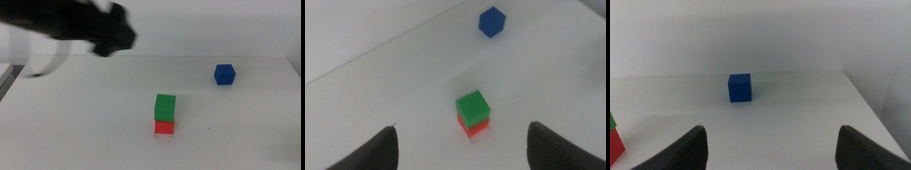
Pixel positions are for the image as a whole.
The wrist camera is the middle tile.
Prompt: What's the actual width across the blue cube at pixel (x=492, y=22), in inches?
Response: About 2.8 inches across.

